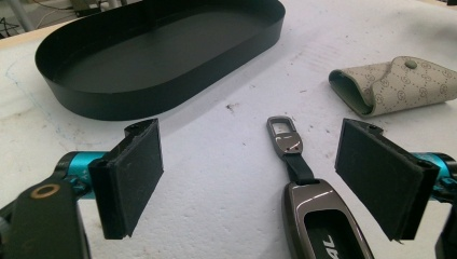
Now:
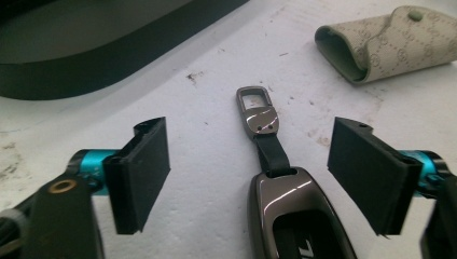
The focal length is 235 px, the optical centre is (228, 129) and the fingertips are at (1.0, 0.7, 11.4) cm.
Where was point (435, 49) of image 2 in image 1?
[429, 91]
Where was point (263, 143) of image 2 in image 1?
[291, 160]
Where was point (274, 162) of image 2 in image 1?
[301, 174]
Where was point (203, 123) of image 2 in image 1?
[241, 144]
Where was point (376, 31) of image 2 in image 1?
[379, 76]
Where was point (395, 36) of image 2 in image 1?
[394, 80]
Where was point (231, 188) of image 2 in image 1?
[266, 194]
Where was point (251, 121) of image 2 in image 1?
[281, 142]
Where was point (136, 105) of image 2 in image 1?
[187, 127]
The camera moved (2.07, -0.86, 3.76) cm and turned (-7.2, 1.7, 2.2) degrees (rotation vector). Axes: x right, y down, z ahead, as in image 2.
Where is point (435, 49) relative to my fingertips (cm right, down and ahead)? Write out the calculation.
Match in image 1: (429, 91)
Lens distortion: small
With the camera's turn undone = (429, 91) rotated by (7.2, -1.7, -2.2) degrees = (421, 54)
Disparity in x = 421 - 435 = -14 px
Pixels from centre = 421 - 228 = 193 px
Depth = (focal length × move right - pixels from centre × move ahead) / disparity = (235 × 2.07 - 193 × 3.76) / (-14) = (486.45 - 725.68) / (-14) = -239.23 / (-14) = 17.1 cm
Right of the camera ≈ 15.3 cm
Down from the camera ≈ -5.9 cm
Offset = (right, down, depth) - fingertips = (15.3, -5.9, 17.1) - (1.0, 0.7, 11.4) = (14.3, -6.6, 5.7) cm
Is that point where the fingertips would close? no
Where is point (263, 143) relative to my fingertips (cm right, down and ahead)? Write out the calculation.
Match in image 1: (291, 160)
Lens distortion: small
With the camera's turn undone = (291, 160) rotated by (7.2, -1.7, -2.2) degrees = (284, 128)
Disparity in x = 284 - 263 = 21 px
Pixels from centre = 284 - 228 = 56 px
Depth = (focal length × move right - pixels from centre × move ahead) / disparity = (235 × 2.07 - 56 × 3.76) / 21 = (486.45 - 210.56) / 21 = 275.89 / 21 = 13.1 cm
Right of the camera = (x - centre x) × depth / focal length = (263 - 228) × 13.1 / 235 = 2.0 cm
Down from the camera = (y - centre y) × depth / focal length = (143 - 129) × 13.1 / 235 = 0.8 cm
Offset = (right, down, depth) - fingertips = (2.0, 0.8, 13.1) - (1.0, 0.7, 11.4) = (1.0, 0.1, 1.7) cm
Is that point where the fingertips would close? no
